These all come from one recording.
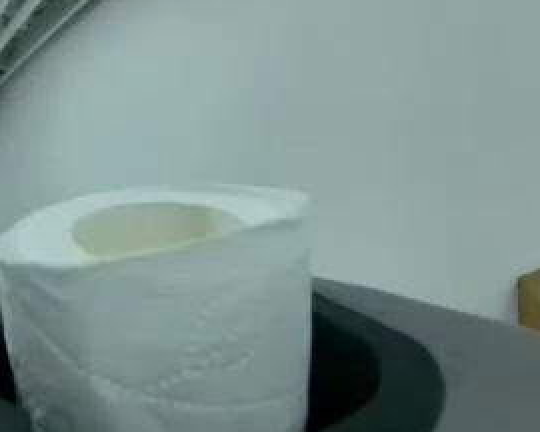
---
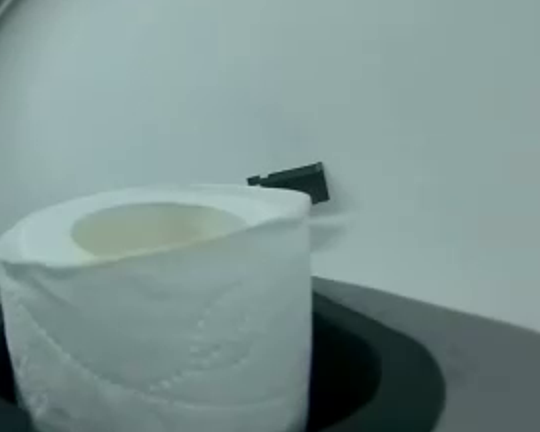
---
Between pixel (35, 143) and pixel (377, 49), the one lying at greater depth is pixel (35, 143).
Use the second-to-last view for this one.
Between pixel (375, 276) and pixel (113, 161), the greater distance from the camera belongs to pixel (113, 161).
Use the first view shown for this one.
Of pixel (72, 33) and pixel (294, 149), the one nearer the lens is pixel (294, 149).
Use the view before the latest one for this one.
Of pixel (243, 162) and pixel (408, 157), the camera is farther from pixel (243, 162).
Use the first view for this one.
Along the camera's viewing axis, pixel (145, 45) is 1.28 m out.
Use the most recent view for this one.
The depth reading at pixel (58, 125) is 1.15 m.
